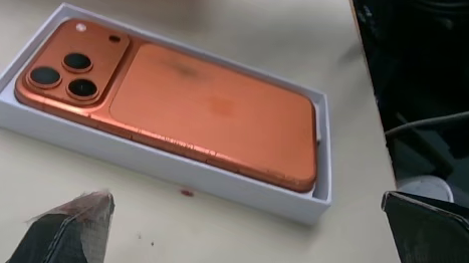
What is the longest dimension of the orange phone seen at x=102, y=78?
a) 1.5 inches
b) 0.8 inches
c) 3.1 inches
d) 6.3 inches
d
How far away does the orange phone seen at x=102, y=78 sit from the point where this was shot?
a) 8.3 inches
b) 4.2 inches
a
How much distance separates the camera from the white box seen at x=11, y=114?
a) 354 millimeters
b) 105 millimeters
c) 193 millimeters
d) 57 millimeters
c
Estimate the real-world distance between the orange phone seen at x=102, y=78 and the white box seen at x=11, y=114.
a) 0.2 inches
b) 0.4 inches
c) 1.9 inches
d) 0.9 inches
c
